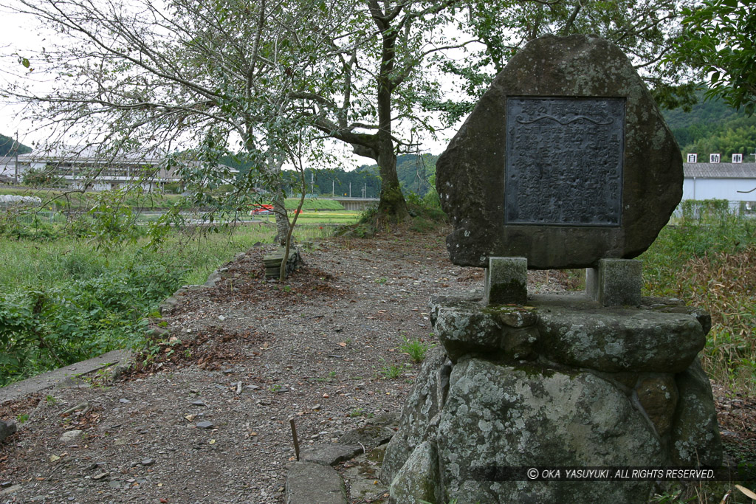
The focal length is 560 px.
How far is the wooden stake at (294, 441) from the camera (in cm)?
364.3
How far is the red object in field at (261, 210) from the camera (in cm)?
768.0
